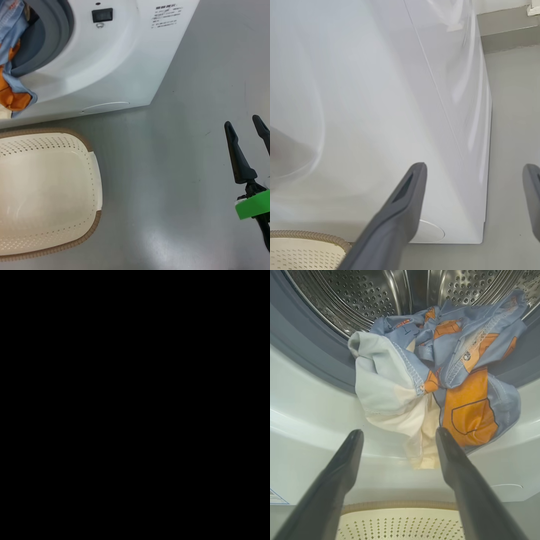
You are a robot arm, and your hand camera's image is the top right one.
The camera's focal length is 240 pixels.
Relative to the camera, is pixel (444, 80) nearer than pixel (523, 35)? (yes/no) Yes.
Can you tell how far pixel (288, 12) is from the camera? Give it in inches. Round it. 7 inches.
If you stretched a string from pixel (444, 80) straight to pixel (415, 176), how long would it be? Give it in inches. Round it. 8 inches.
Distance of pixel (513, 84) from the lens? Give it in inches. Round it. 27 inches.
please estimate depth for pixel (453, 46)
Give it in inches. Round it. 13 inches.
